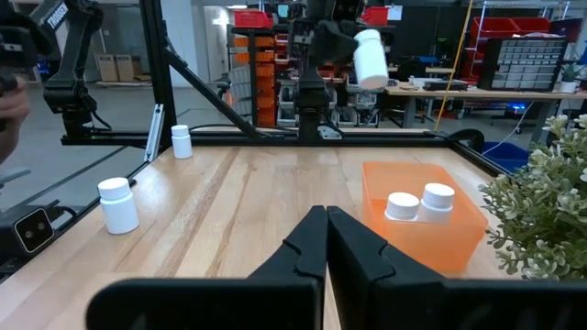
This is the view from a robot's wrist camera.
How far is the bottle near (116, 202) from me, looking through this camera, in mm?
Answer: I'd say 374 mm.
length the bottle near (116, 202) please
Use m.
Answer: 0.072 m, roughly.
